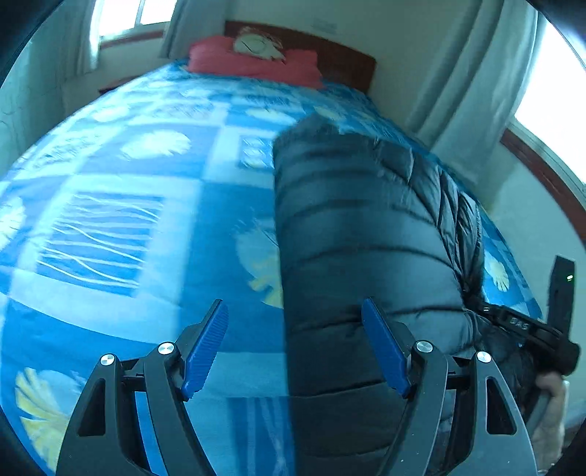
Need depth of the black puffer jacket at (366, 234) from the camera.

Measured from the camera, the black puffer jacket at (366, 234) is 16.3 centimetres away.

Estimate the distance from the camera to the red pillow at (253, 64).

The red pillow at (253, 64) lies at roughly 93.2 centimetres from the camera.

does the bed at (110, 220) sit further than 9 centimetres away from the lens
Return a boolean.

True

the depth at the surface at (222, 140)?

Relative to the camera, the surface at (222, 140) sits at a depth of 38.3 centimetres.

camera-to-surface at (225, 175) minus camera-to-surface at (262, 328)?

The depth of the surface at (225, 175) exceeds that of the surface at (262, 328) by 12.0 centimetres.

